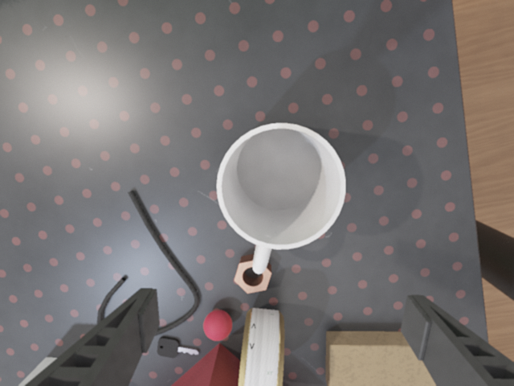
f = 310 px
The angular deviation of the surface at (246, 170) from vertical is 90 deg.
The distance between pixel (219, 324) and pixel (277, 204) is 130 millimetres.
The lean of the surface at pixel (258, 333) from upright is 25 deg.
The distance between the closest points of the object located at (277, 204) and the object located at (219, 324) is 82 millimetres.
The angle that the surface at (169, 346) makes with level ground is 0 deg.
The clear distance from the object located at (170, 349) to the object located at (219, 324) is 35 millimetres.
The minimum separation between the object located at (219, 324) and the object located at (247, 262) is 34 millimetres.
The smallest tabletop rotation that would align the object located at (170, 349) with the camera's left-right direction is 9 deg.
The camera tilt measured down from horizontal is 77 deg.
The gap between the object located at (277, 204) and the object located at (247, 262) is 18 millimetres.
